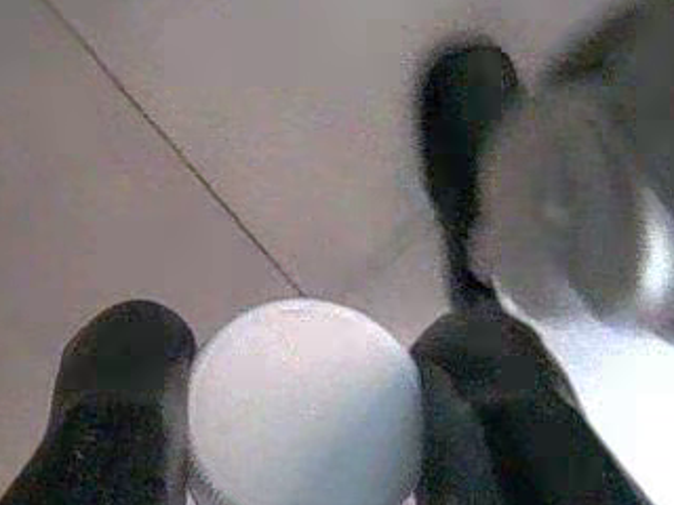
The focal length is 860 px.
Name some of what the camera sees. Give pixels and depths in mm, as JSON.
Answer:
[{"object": "white cap", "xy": [306, 407], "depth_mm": 90}]

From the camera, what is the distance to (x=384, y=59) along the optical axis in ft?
1.987

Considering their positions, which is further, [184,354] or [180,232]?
[180,232]

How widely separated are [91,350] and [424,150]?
0.533 m

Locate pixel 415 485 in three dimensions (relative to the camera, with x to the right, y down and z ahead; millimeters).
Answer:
(8, 25, 92)

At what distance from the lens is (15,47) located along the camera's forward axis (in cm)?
59.8

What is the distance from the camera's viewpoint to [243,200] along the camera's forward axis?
619 mm

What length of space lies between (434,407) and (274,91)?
1.758ft

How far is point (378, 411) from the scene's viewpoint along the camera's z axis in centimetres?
9.1

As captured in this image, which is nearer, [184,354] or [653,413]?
[184,354]

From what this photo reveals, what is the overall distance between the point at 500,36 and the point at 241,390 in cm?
55.2

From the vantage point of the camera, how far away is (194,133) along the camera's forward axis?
61.0 centimetres

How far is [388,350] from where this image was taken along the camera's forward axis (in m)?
0.094

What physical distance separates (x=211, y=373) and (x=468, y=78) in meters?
0.519

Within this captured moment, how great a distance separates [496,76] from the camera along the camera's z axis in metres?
0.587

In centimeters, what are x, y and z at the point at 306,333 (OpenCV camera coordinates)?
(-0.3, 0.9, 9.3)

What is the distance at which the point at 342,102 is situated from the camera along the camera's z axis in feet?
2.001
